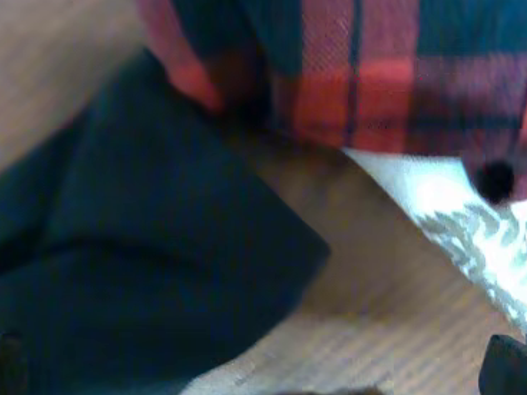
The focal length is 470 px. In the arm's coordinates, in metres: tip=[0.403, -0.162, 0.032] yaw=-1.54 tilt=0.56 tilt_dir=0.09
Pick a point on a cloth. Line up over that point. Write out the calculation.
Cloth: pixel (511, 57)
Where the gripper would land: (257, 341)
Offset right in the image ≈ 0.053 m
Offset up in the image ≈ 0.064 m
Image right, in the arm's axes = (cos(yaw), sin(yaw)) = (cos(-1.54), sin(-1.54)) = (0.031, -1.000)
Image up, in the arm's axes = (-sin(yaw), cos(yaw)) = (1.000, 0.031)
Move = offset right × image right + offset up × image up = 0.053 × (0.031, -1.000) + 0.064 × (1.000, 0.031) = (0.066, -0.051) m
Goal = tip + move = (0.403, -0.162) + (0.066, -0.051) = (0.469, -0.213) m
Length of the move = √(0.066² + (-0.051)²) = 0.083 m
Lined up before the move (within 0.02 m)? 0.083 ≥ 0.02, so no
